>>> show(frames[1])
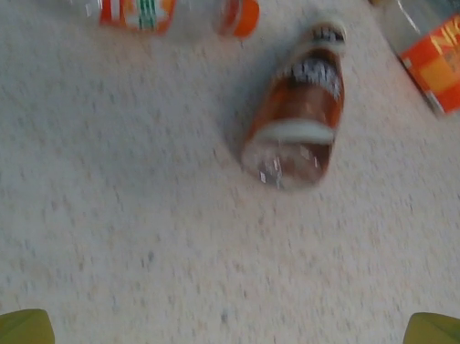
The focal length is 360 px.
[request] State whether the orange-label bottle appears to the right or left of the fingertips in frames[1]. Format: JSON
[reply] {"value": "right"}
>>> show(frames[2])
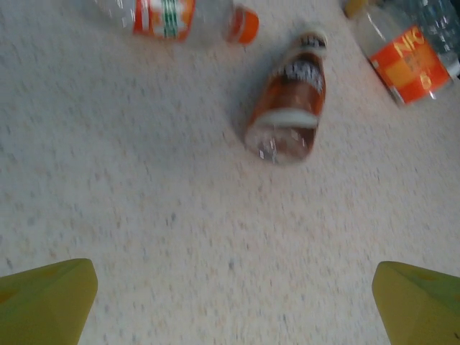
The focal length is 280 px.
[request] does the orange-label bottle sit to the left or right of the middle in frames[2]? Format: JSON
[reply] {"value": "right"}
